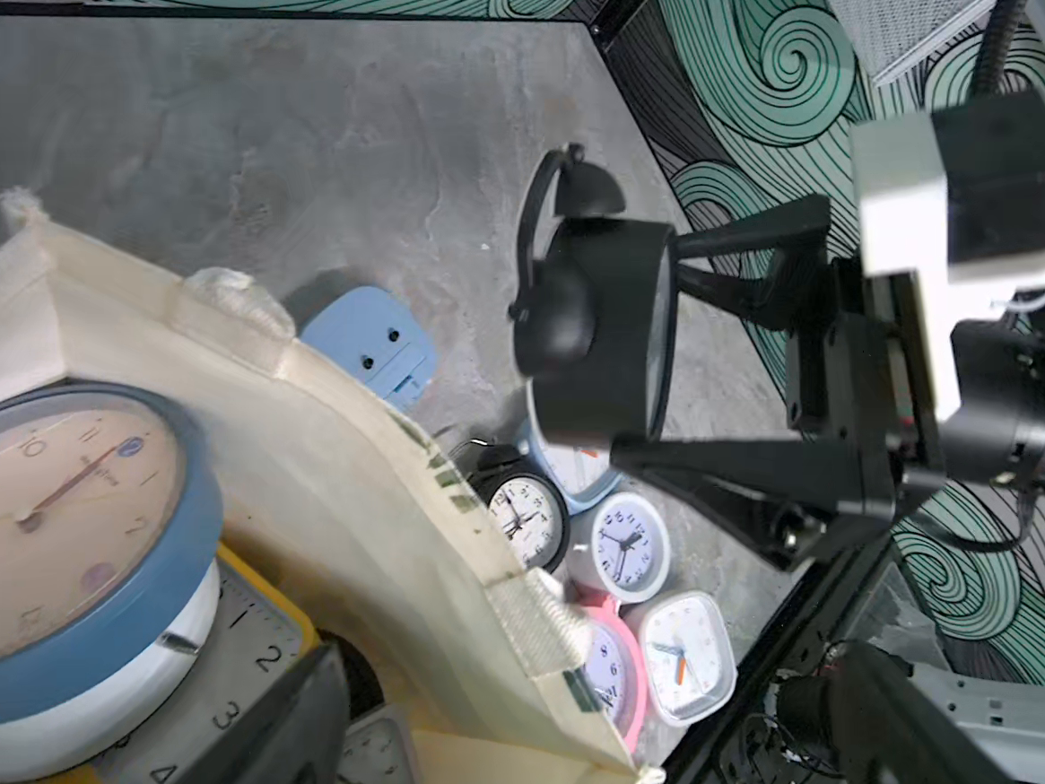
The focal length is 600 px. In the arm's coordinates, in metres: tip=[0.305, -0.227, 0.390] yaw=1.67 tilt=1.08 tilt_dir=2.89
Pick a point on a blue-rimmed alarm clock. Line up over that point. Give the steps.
Blue-rimmed alarm clock: at (6, 600)
Spot straight below the gripper: (259, 669)
Gap right in the image ~ -0.108 m
Gap up in the image ~ 0.019 m
Image right, in the arm's axes = (cos(yaw), sin(yaw)) = (cos(1.67), sin(1.67)) = (-0.099, 0.995)
Image up, in the arm's axes = (-sin(yaw), cos(yaw)) = (-0.995, -0.099)
Move = gap right * image right + gap up * image up = -0.108 * (-0.099, 0.995) + 0.019 * (-0.995, -0.099) = (-0.008, -0.109) m
Target = tip + move = (0.305, -0.227) + (-0.008, -0.109) = (0.297, -0.336) m
Length of the move = sqrt((-0.008)**2 + (-0.109)**2) = 0.109 m
Lined up before moving (within 0.02 m)? 0.109 >= 0.02, so no
